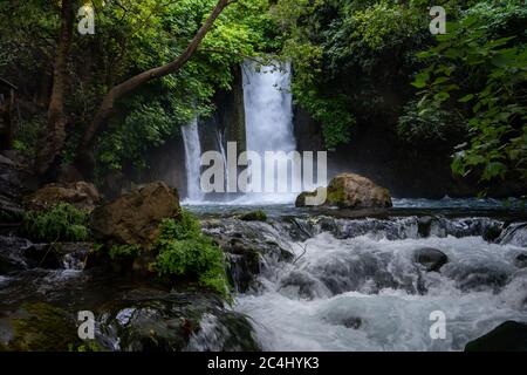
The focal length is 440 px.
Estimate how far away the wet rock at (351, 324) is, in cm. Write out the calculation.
Endpoints: (342, 323), (362, 323)
Real span ≈ 25.3 cm
Span in pixels = 362 - 342 = 20 px
Distance = focal length · real span / span in pixels = 440 · 25.3 / 20 = 556.6 cm
